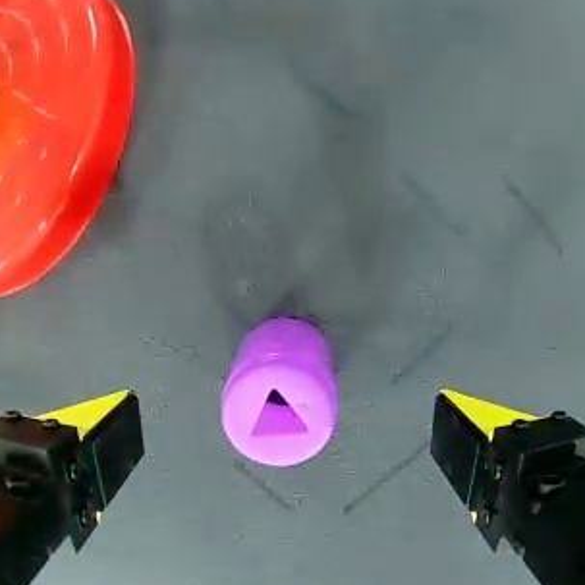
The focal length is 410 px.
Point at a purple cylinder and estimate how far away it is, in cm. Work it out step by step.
Position in the image: (278, 394)
Edges: (222, 392), (334, 392)
Apparent span = 334 − 222 = 112 px
True span ≈ 2.9 cm
Distance from the camera = focal length × true span ÷ apparent span = 410 × 2.9 ÷ 112 = 10.6 cm
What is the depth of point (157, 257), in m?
0.153
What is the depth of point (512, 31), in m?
0.151
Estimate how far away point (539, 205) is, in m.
0.151
